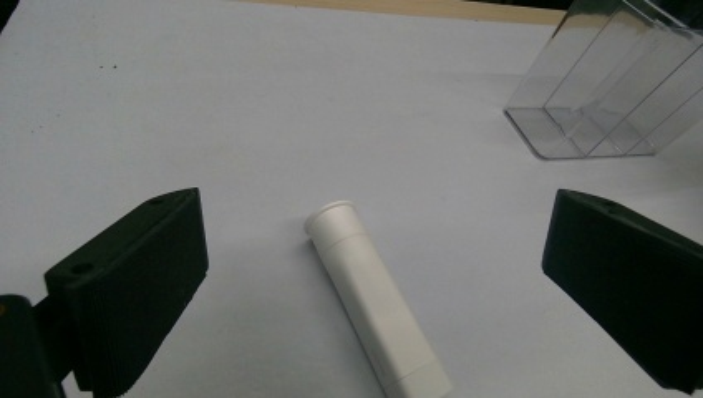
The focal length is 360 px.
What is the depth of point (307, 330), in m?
0.15
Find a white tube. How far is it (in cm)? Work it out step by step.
Location: (377, 309)
Opposite edges: (348, 320), (400, 292)
Size in the image = √((400 − 348)² + (320 − 292)²) = 59 px
Physical size ≈ 2.6 cm
Distance = focal length × physical size ÷ size in the image = 360 × 2.6 ÷ 59 = 15.9 cm
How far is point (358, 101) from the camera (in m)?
0.26
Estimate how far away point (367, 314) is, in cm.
14.6
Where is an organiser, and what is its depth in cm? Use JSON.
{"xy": [615, 92], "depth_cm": 22.0}
